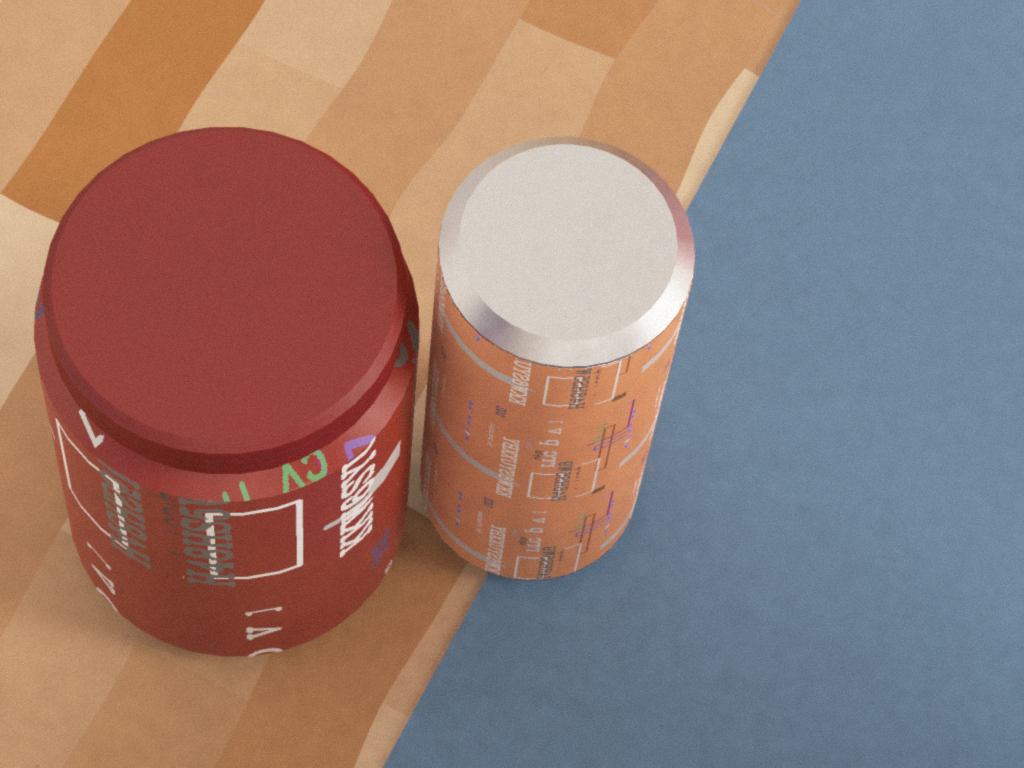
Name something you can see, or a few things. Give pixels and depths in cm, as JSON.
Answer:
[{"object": "can", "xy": [549, 353], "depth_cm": 62.8}]

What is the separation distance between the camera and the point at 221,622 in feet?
2.324

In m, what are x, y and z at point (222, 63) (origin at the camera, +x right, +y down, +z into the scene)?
(-0.075, -0.083, 0.802)

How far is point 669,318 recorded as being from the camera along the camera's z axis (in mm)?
634

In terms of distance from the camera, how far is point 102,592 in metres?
0.732

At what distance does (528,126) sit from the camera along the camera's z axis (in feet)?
2.623

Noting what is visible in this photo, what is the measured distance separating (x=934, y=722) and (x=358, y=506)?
159mm

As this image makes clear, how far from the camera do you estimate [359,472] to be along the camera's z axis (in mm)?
657

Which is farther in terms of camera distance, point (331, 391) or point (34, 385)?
point (34, 385)

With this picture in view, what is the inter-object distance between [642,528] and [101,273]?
0.575 feet

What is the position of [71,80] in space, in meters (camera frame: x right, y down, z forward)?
(-0.113, -0.078, 0.797)

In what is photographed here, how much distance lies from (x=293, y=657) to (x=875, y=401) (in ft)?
0.522

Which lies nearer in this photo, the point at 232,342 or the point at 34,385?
the point at 232,342

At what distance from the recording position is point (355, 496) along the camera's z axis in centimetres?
66.8

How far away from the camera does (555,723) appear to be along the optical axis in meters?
0.734

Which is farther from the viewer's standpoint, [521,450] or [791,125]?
[791,125]

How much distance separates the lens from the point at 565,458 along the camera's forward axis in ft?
2.209

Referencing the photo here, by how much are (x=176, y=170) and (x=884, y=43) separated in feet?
0.790
